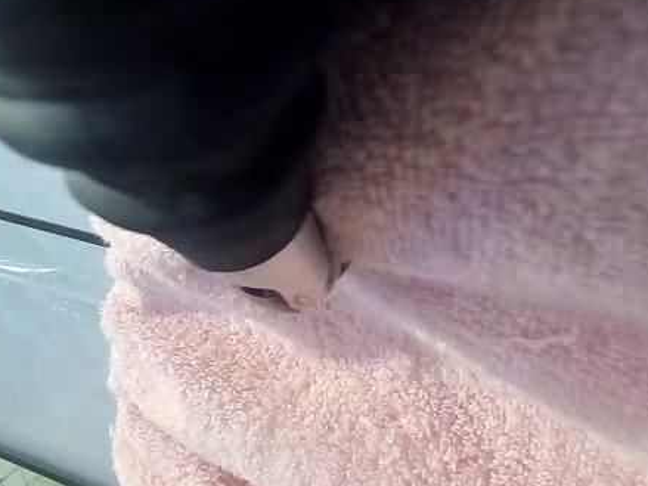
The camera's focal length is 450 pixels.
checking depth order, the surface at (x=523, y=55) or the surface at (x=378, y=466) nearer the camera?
The surface at (x=523, y=55).
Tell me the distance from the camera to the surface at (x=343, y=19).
7.3cm.
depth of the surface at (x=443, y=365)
10.8cm.
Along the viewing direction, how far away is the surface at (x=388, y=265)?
9.2cm.
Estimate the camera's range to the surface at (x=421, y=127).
7.7cm.
